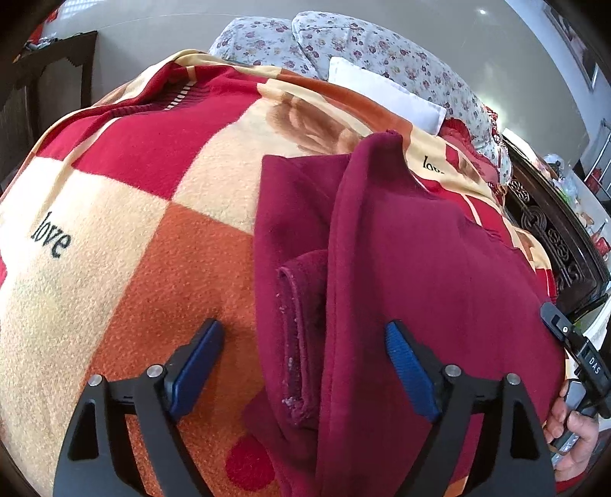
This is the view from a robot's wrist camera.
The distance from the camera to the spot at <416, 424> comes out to 9.3 cm.
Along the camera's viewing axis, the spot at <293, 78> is 28.2 cm out.
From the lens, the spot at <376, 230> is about 12.5 cm away.
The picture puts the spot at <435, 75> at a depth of 54.5 cm.
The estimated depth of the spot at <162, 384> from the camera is 6.2 cm.
